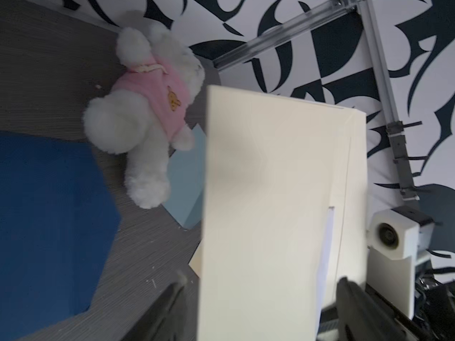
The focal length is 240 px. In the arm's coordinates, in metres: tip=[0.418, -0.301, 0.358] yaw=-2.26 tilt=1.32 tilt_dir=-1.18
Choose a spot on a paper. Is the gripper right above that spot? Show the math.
Paper: at (35, 218)
Where the gripper would land: (196, 299)
Error right in the image ≈ 0.023 m, ignoring height (the point only appears left of the landing spot because of the viewpoint)
Error up in the image ≈ 0.093 m
Image right, in the arm's axes = (cos(yaw), sin(yaw)) = (cos(-2.26), sin(-2.26)) = (-0.636, -0.772)
Image up, in the arm's axes = (-sin(yaw), cos(yaw)) = (0.772, -0.636)
Move = error right * image right + error up * image up = 0.023 * (-0.636, -0.772) + 0.093 * (0.772, -0.636) = (0.057, -0.077) m
New position = tip + move = (0.418, -0.301) + (0.057, -0.077) = (0.475, -0.378) m
Length of the move = sqrt(0.057^2 + (-0.077)^2) = 0.096 m
Lined up (within 0.02 m)? 0.096 >= 0.02, so no
